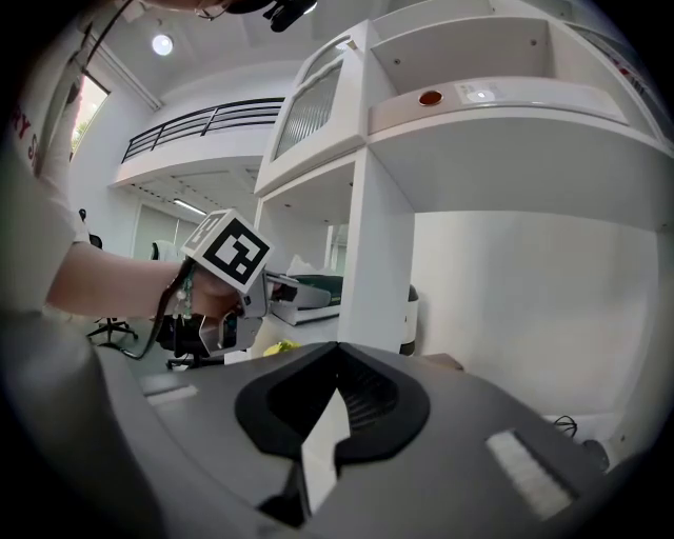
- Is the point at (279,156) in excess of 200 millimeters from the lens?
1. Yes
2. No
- 1. Yes
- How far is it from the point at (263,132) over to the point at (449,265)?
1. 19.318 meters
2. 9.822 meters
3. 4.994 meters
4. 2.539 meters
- 4. 2.539 meters
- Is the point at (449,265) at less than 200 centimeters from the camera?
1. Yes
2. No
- 1. Yes
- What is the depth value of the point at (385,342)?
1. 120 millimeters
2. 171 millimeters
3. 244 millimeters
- 3. 244 millimeters
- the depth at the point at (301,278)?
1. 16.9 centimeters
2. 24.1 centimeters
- 2. 24.1 centimeters
